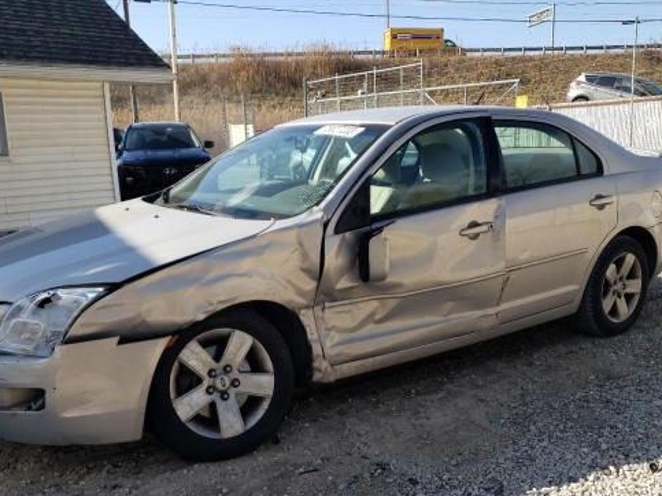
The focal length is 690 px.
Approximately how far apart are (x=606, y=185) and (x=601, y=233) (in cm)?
34

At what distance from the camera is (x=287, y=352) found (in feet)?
11.2

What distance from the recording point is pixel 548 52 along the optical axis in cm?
4855

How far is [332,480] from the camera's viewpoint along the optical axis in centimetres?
310

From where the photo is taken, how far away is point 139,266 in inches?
122

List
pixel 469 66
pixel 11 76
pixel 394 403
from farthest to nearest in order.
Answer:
pixel 469 66
pixel 11 76
pixel 394 403

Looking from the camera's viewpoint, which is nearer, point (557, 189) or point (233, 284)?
point (233, 284)

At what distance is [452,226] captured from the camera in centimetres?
395

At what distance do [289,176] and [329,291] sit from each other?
840 millimetres

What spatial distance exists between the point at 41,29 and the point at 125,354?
8.72 meters

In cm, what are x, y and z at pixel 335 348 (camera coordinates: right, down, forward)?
(2, 53, 359)

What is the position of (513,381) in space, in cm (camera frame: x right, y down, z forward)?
(112, 82, 424)

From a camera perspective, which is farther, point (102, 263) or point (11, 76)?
point (11, 76)

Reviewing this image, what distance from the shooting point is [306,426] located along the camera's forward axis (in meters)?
3.64

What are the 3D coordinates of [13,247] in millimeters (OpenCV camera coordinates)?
(-1734, -4, 3679)

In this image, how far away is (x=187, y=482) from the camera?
306 cm

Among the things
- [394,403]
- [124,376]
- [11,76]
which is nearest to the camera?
[124,376]

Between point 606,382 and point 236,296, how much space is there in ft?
7.89

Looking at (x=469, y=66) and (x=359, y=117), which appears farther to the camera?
(x=469, y=66)

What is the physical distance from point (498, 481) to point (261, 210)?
1816 millimetres

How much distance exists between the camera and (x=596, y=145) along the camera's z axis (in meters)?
4.85

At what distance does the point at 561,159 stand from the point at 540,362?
1357 millimetres

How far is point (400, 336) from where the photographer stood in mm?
3813
